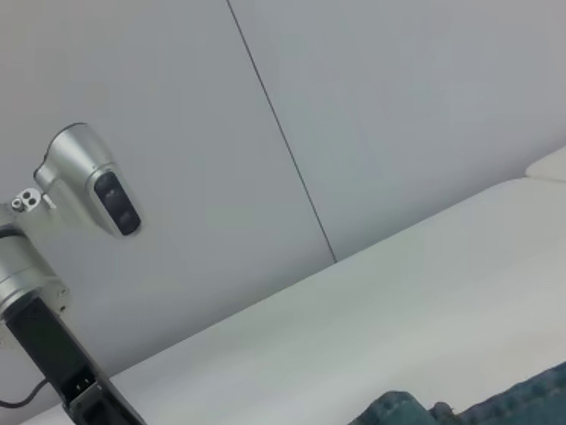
<question>does the spot at pixel (457, 404) sit closer to the lens than the spot at pixel (492, 205) does
(Y/N)</question>
<answer>Y</answer>
<question>Find the distance between the spot at pixel (213, 72) and the spot at pixel (340, 220). Measure in inches.</question>
<answer>7.5 in</answer>
<question>Estimate how far from the lens the spot at pixel (9, 12) is. Measure in inches.</question>
<answer>30.4 in</answer>
<question>Give the depth of the spot at pixel (513, 324) relative to the camera. Measure in inches.</question>
<answer>24.8 in</answer>
<question>Which has the larger depth value, the spot at pixel (513, 284) or the spot at pixel (340, 220)?</question>
<answer>the spot at pixel (340, 220)</answer>
